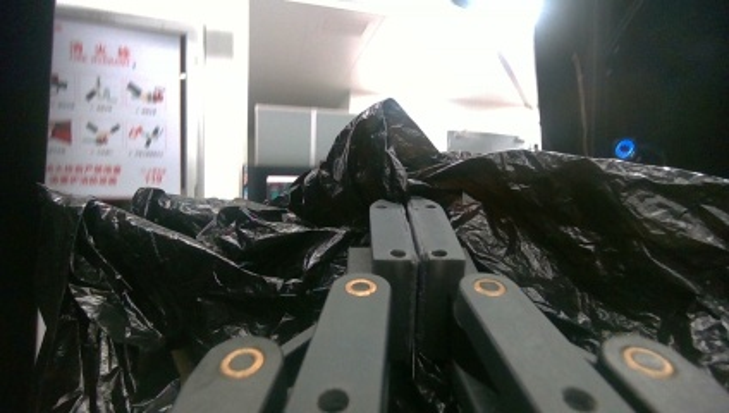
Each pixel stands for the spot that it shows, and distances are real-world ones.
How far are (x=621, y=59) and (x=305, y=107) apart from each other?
5.225 ft

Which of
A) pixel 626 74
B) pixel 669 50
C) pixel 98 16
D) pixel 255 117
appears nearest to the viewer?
pixel 98 16

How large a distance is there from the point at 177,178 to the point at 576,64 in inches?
64.61

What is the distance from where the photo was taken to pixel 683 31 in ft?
4.324

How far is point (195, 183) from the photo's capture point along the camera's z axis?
1356mm

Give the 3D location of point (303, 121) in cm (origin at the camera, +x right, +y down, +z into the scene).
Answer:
(-37.3, -51.5, 225.1)

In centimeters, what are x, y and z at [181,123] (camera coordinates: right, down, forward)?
(-66.0, -30.0, 133.3)

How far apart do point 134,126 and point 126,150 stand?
0.088 m

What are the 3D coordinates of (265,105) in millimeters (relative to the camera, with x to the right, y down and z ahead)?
(-586, -593, 2191)

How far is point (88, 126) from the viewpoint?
124.1 centimetres

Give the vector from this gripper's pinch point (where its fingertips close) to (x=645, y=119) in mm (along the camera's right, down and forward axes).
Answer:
(1034, -332, 1264)

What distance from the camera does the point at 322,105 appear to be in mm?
2405

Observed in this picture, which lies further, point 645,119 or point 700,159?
point 645,119

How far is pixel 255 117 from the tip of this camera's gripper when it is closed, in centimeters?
220.9

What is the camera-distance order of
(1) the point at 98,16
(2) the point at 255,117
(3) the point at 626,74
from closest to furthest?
(1) the point at 98,16 → (3) the point at 626,74 → (2) the point at 255,117

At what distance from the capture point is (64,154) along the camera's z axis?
4.014ft

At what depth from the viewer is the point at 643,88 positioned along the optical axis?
1395 millimetres

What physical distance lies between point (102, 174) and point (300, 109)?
120.7 cm

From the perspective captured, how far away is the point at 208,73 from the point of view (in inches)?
55.70

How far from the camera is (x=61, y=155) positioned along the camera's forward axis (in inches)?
48.09

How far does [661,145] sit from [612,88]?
0.979ft

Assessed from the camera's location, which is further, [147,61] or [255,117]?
[255,117]

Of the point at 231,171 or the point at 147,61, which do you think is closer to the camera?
the point at 147,61

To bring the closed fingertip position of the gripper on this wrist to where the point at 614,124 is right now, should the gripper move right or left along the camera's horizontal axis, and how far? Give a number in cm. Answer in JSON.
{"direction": "right", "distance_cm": 96.9}

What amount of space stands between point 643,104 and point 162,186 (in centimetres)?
179.7

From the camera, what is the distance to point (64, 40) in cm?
120.8
